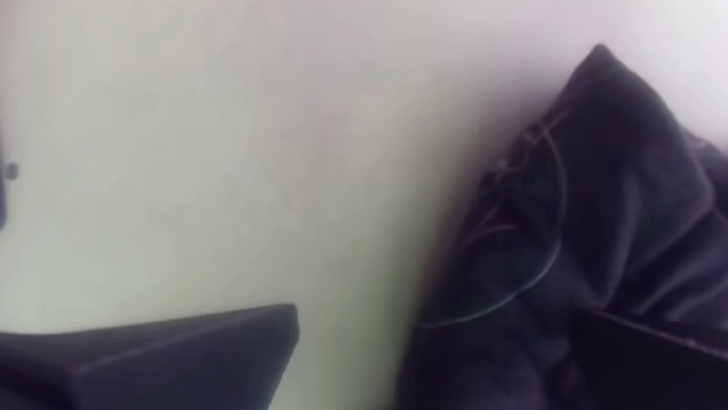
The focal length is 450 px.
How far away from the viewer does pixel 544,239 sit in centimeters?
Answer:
8.9 centimeters
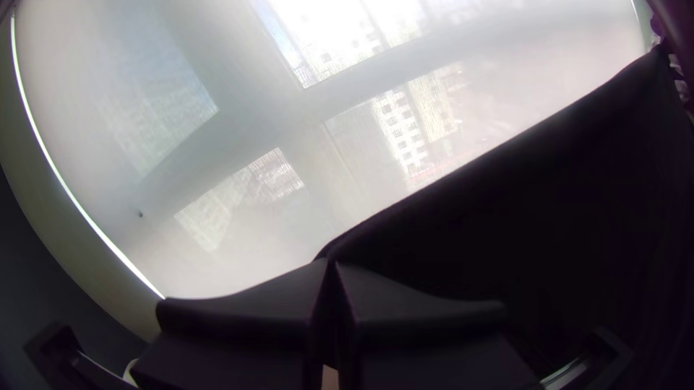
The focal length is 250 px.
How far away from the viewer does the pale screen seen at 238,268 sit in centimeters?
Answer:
51.1 centimeters
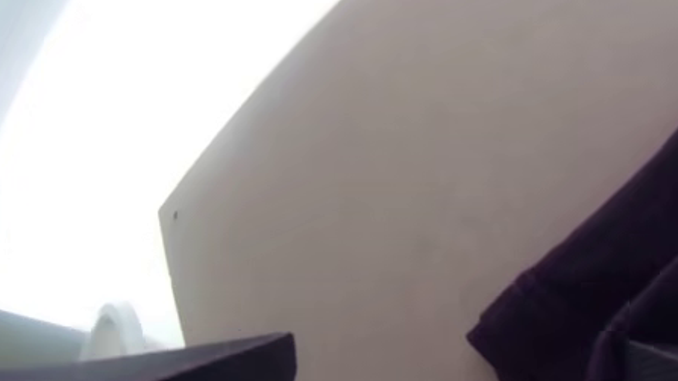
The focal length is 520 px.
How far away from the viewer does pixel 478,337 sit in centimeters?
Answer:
20.0 centimeters
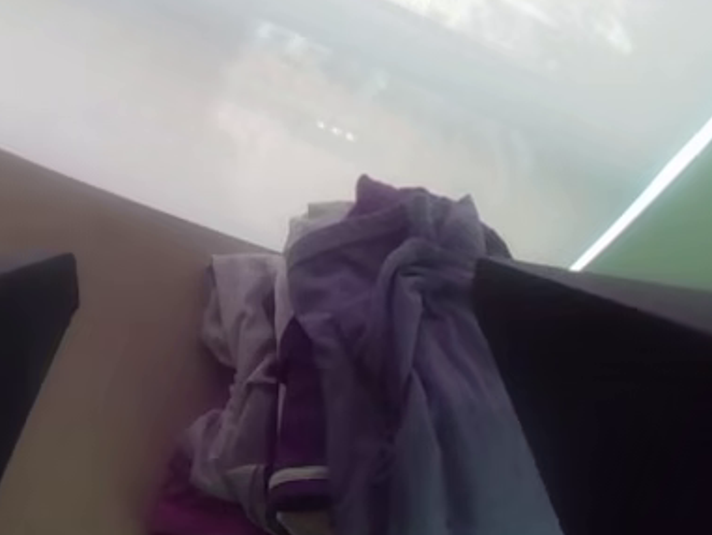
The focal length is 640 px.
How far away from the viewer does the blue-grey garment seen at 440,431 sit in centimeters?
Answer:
37.8 centimeters
